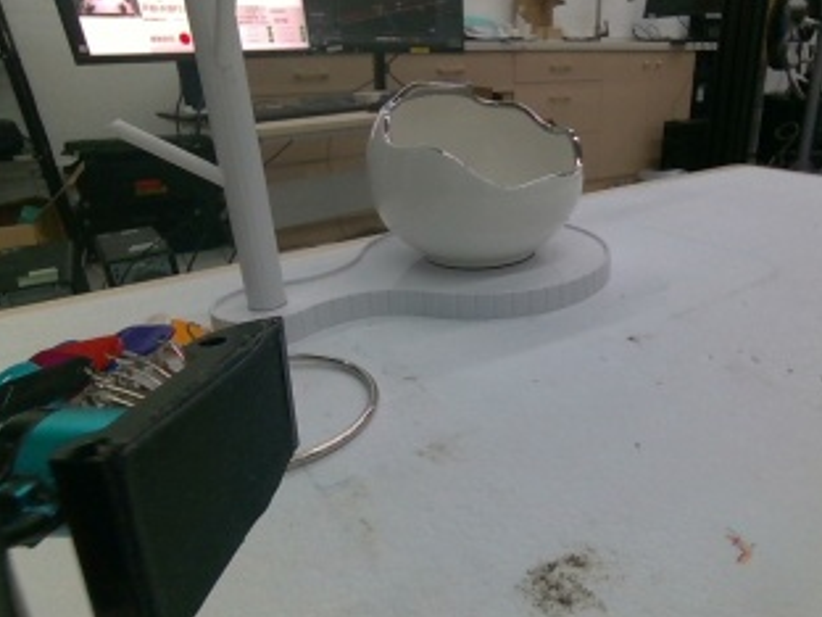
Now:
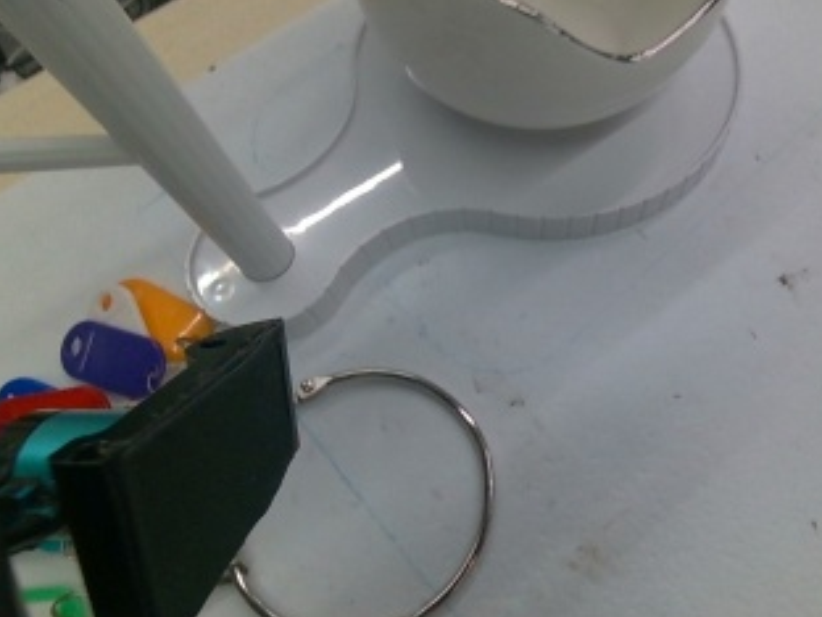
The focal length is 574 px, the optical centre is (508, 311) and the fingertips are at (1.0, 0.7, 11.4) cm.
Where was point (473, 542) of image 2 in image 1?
[349, 429]
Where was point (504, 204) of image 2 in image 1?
[434, 289]
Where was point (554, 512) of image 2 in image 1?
[417, 427]
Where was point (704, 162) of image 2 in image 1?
[576, 281]
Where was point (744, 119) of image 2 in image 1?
[614, 282]
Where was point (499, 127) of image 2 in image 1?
[447, 268]
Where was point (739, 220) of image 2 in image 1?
[603, 317]
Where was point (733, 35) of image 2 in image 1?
[610, 247]
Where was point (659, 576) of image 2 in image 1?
[494, 464]
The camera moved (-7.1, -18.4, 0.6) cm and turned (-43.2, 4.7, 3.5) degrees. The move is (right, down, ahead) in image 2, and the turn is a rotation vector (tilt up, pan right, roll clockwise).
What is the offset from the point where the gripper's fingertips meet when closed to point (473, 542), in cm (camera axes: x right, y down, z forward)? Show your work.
Match in image 1: (349, 429)
Lens distortion: small
Without the rotation = (349, 429) rotated by (43.2, -4.7, -3.5) degrees = (261, -31)
Parallax in y = -31 - 542 = -573 px
Pixels from centre = -31 - 311 = -342 px
Depth = (focal length * move down - pixels from centre * move ahead) / parallax = (574 * (-18.4) - (-342) * 0.6) / (-573) = (-10561.6 - (-205.2)) / (-573) = -10356.4 / (-573) = 18.1 cm
Right of the camera = (x - centre x) * depth / focal length = (473 - 508) * 18.1 / 574 = -1.1 cm
Down from the camera = (y - centre y) * depth / focal length = (542 - 311) * 18.1 / 574 = 7.3 cm
Offset = (right, down, depth) - fingertips = (-1.1, 7.3, 18.1) - (1.0, 0.7, 11.4) = (-2.1, 6.6, 6.7) cm
If I closed now, would that point be between the fingertips? no
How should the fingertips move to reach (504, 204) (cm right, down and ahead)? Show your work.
Match in image 1: (434, 289)
Lens distortion: small
Without the rotation = (434, 289) rotated by (43.2, -4.7, -3.5) degrees = (321, -267)
Parallax in y = -267 - 204 = -471 px
Pixels from centre = -267 - 311 = -578 px
Depth = (focal length * move down - pixels from centre * move ahead) / parallax = (574 * (-18.4) - (-578) * 0.6) / (-471) = (-10561.6 - (-346.8)) / (-471) = -10214.8 / (-471) = 21.7 cm
Right of the camera = (x - centre x) * depth / focal length = (504 - 508) * 21.7 / 574 = -0.2 cm
Down from the camera = (y - centre y) * depth / focal length = (204 - 311) * 21.7 / 574 = -4.0 cm
Offset = (right, down, depth) - fingertips = (-0.2, -4.0, 21.7) - (1.0, 0.7, 11.4) = (-1.2, -4.7, 10.3) cm
If I closed now, would that point be between the fingertips? no
